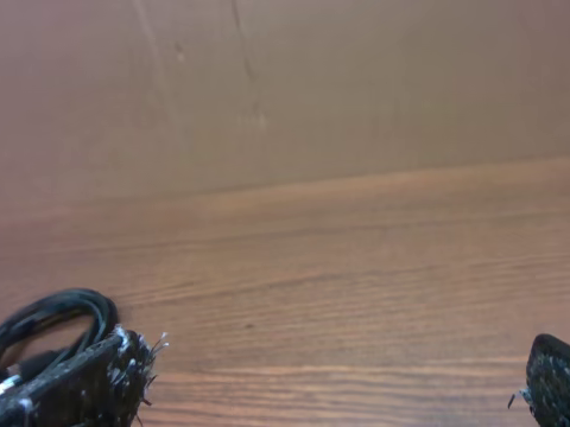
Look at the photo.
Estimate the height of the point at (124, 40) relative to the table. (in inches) 9.9 inches
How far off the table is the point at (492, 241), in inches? 0.0 inches
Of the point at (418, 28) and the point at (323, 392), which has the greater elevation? the point at (418, 28)
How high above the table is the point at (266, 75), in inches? 6.8 inches
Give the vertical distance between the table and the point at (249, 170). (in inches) 1.2 inches
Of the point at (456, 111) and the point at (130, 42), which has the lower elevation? the point at (456, 111)
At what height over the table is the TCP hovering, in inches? 6.8 inches
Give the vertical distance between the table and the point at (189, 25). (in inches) 10.1 inches
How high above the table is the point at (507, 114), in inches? 2.9 inches
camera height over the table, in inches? 9.7 inches
